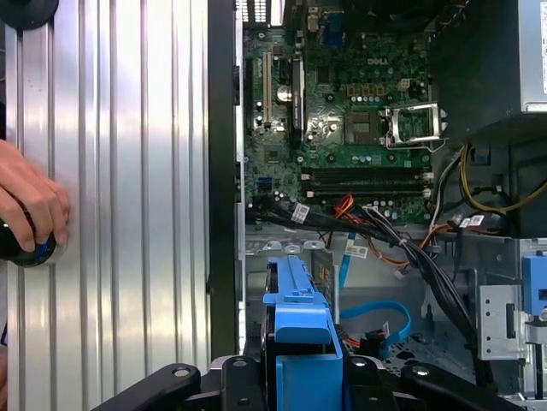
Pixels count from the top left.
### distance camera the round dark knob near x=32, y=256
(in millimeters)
392

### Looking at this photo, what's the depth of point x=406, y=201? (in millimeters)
420

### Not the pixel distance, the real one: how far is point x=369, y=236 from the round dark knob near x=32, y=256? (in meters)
0.392

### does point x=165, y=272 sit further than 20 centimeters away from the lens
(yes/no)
Yes

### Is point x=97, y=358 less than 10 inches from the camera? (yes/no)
No

